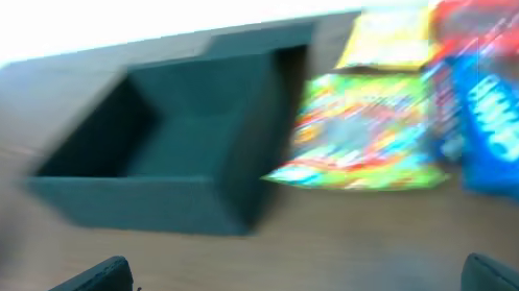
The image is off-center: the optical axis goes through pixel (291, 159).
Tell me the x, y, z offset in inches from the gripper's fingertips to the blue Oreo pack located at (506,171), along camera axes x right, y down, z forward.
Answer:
(6.1, -1.0, 5.8)
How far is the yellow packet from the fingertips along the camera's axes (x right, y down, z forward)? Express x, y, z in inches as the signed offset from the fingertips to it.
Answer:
(4.9, -6.9, 12.8)
